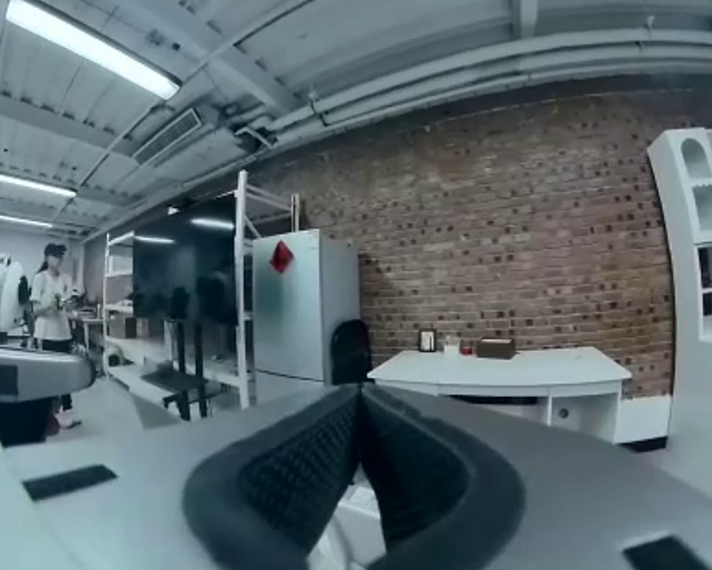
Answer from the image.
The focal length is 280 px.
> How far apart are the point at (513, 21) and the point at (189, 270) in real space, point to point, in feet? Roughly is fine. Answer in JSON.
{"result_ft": 9}
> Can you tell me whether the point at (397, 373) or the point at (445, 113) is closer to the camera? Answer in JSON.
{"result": "point at (397, 373)"}
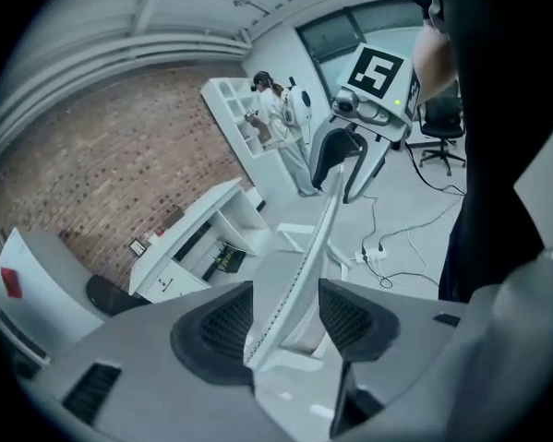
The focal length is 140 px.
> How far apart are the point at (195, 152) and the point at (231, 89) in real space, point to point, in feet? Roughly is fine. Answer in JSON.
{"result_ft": 3}
